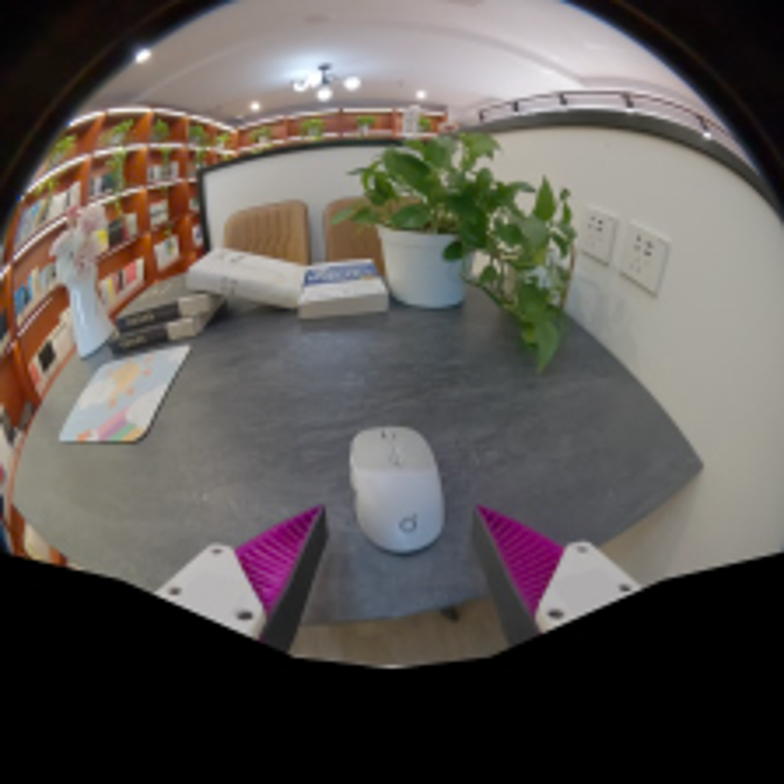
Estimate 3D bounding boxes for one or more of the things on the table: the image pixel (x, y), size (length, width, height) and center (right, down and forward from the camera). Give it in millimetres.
- white computer mouse: [393, 474]; [93, 62, 37]; [2, 69, 213] mm

